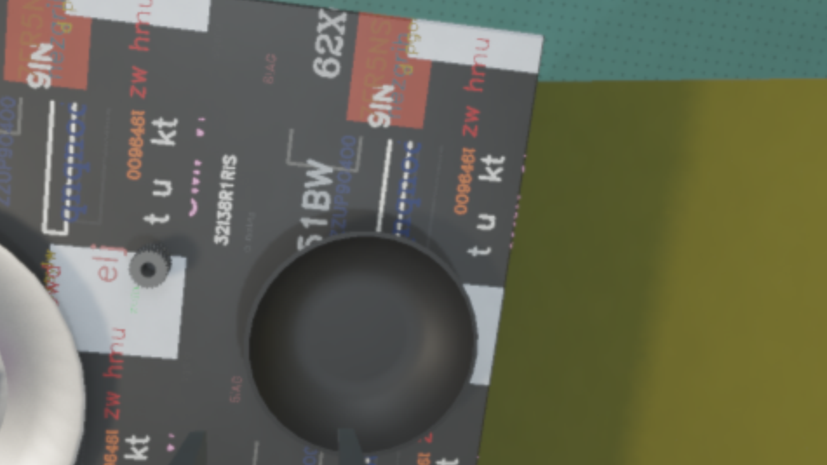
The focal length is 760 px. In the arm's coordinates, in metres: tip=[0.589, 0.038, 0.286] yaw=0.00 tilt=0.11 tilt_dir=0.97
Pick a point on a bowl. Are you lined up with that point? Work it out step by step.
Bowl: at (361, 342)
Going straight down, the gripper lands at: (267, 211)
Offset right in the image ≈ 0.056 m
Offset up in the image ≈ -0.084 m
Image right, in the arm's axes = (cos(yaw), sin(yaw)) = (cos(0.00), sin(0.00)) = (1.000, 0.000)
Image up, in the arm's axes = (-sin(yaw), cos(yaw)) = (0.000, 1.000)
Move = offset right · image right + offset up · image up = 0.056 · (1.000, 0.000) + (-0.084) · (0.000, 1.000) = (0.056, -0.084) m
Target = tip + move = (0.589, 0.038) + (0.056, -0.084) = (0.645, -0.046) m
Distance to move = √(0.056² + (-0.084)²) = 0.101 m
Lined up (within 0.02 m)? 0.101 ≥ 0.02, so no
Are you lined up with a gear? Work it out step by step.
Gear: at (150, 274)
Going straight down, the gripper lands at: (267, 211)
Offset right in the image ≈ -0.069 m
Offset up in the image ≈ -0.034 m
Image right, in the arm's axes = (cos(yaw), sin(yaw)) = (cos(0.00), sin(0.00)) = (1.000, 0.000)
Image up, in the arm's axes = (-sin(yaw), cos(yaw)) = (0.000, 1.000)
Move = offset right · image right + offset up · image up = -0.069 · (1.000, 0.000) + (-0.034) · (0.000, 1.000) = (-0.069, -0.034) m
Target = tip + move = (0.589, 0.038) + (-0.069, -0.034) = (0.520, 0.004) m
Distance to move = √((-0.069)² + (-0.034)²) = 0.077 m
Lined up (within 0.02 m)? 0.077 ≥ 0.02, so no
